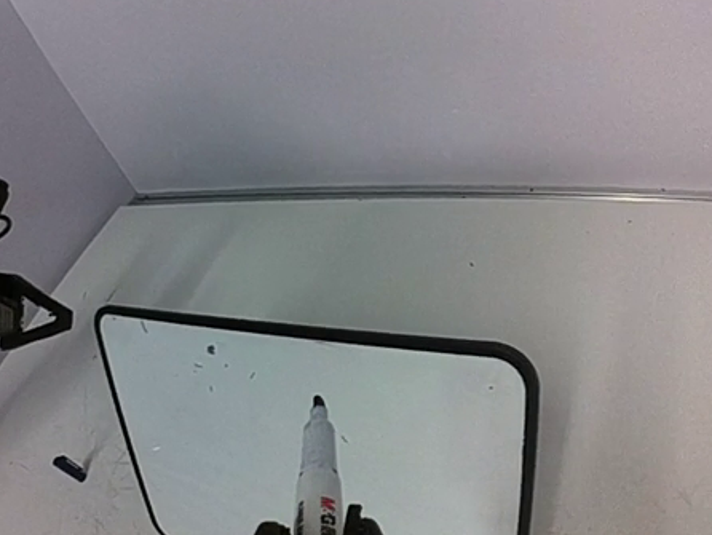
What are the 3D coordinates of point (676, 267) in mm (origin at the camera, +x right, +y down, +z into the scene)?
(296, 0, 451)

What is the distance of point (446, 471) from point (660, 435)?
0.703 feet

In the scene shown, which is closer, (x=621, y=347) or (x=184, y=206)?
(x=621, y=347)

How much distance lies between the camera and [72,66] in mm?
748

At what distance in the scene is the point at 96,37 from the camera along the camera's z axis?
0.682 m

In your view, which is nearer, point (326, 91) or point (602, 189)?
point (602, 189)

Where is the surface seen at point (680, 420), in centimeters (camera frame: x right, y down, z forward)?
(24.8, 11.5, 35.9)

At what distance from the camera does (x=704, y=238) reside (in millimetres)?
460

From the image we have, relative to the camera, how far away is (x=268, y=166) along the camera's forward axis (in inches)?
29.96

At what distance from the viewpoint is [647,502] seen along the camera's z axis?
32.8 centimetres

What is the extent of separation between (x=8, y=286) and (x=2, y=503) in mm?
315

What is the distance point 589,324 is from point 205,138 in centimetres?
58.1

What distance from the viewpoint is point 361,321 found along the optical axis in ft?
1.759

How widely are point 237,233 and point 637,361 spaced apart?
0.507 m

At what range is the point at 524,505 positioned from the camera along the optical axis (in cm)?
23.7

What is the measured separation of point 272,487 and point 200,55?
54.5 centimetres

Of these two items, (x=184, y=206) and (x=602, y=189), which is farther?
(x=184, y=206)

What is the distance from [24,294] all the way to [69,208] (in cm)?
50.7

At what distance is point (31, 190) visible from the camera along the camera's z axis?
0.766 metres

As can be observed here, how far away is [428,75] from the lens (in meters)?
0.555

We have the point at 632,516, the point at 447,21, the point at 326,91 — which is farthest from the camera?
the point at 326,91

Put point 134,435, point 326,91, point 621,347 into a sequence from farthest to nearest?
1. point 326,91
2. point 621,347
3. point 134,435

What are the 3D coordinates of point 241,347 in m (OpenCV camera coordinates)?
(-0.062, 0.043, 0.292)
